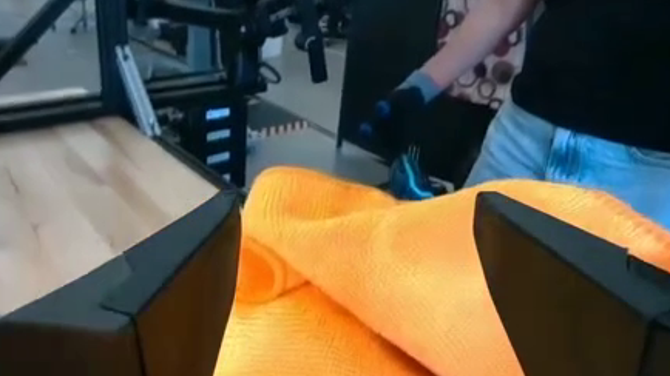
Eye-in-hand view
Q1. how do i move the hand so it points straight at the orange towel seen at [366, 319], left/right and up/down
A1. Move 0.3 inches right and 3.0 inches down.

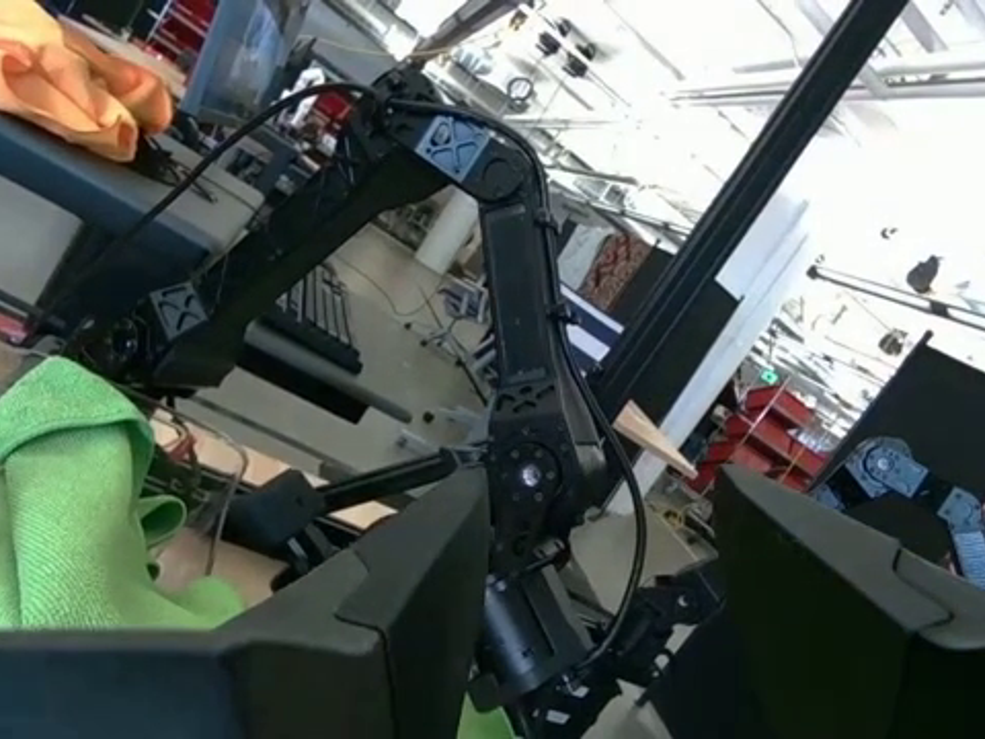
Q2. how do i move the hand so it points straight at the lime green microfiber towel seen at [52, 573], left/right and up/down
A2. Move 8.7 inches left and 4.7 inches down.

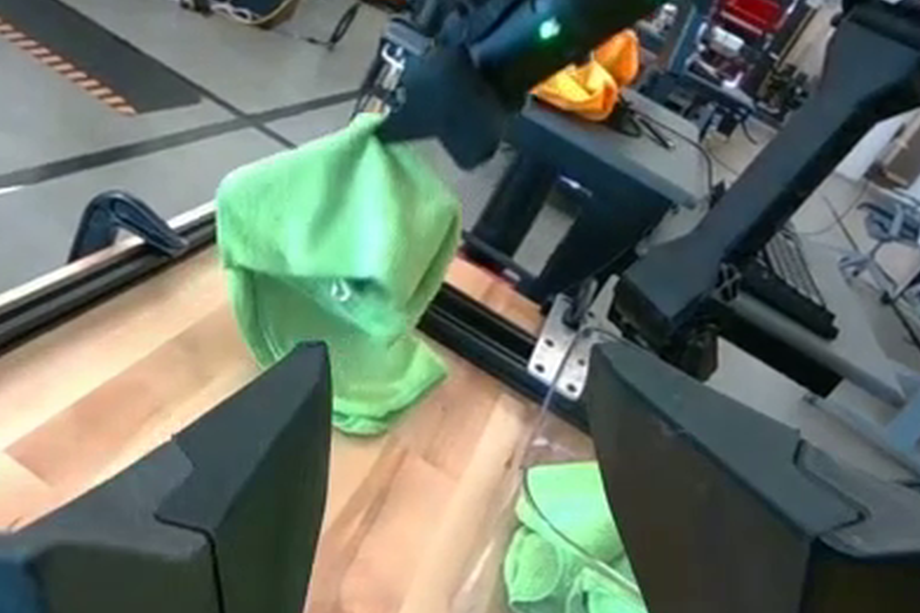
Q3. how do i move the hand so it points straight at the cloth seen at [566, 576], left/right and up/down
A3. Move 3.0 inches right and 9.2 inches down.

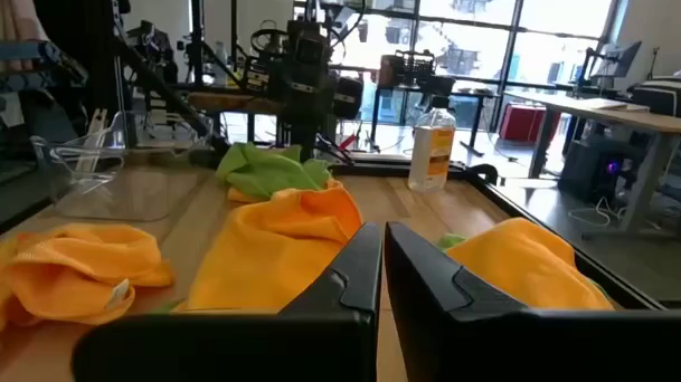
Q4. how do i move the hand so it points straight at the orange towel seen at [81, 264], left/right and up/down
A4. Move 10.3 inches left and 5.2 inches down.

